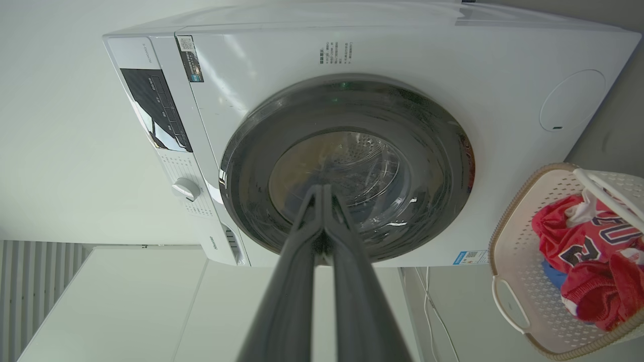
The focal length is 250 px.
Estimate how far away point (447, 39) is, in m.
0.347
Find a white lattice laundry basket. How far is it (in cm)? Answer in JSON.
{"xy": [566, 338], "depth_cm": 40.5}
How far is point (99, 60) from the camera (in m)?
0.814
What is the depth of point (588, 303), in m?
0.355
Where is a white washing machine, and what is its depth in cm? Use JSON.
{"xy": [408, 102], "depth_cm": 36.2}
